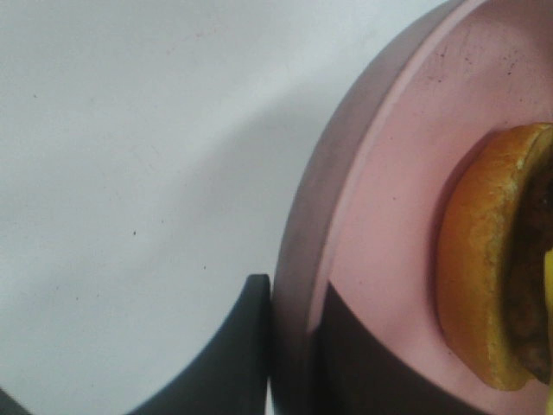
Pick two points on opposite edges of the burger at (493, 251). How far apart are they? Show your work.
Actual size ≈ 9.0 cm
Endpoints: (493, 136), (493, 387)
Apparent size = 387 − 136 = 251 px
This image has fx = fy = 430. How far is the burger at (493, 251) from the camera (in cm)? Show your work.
Depth = focal length × actual size / apparent size = 430 × 9.0 / 251 = 15.4 cm
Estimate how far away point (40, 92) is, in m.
0.213
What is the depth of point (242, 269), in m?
0.304
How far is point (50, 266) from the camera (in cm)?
22.6
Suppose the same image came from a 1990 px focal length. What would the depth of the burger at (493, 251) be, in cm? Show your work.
Depth = focal length × actual size / apparent size = 1990 × 9.0 / 251 = 71.4 cm
